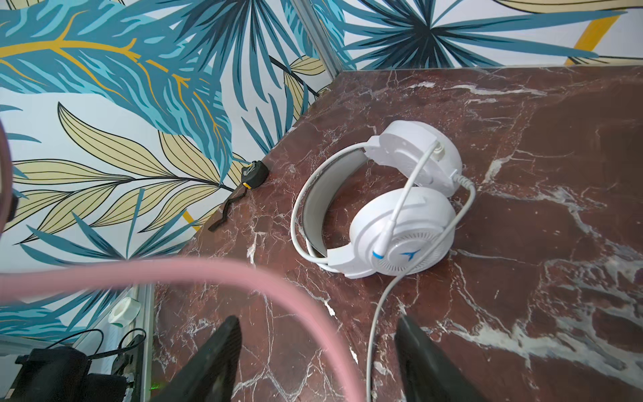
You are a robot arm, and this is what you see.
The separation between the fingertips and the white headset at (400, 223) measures 117 mm.
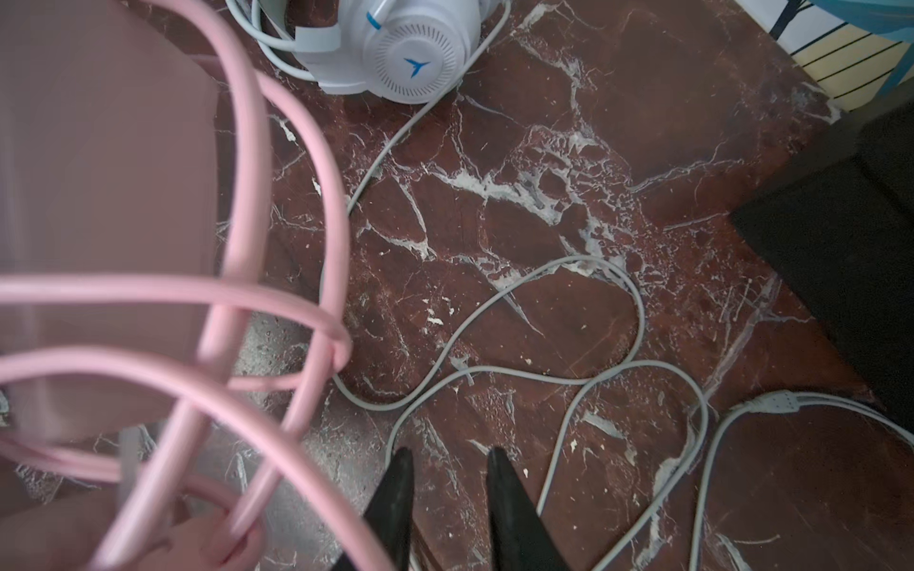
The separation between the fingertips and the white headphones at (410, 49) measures 229 mm.
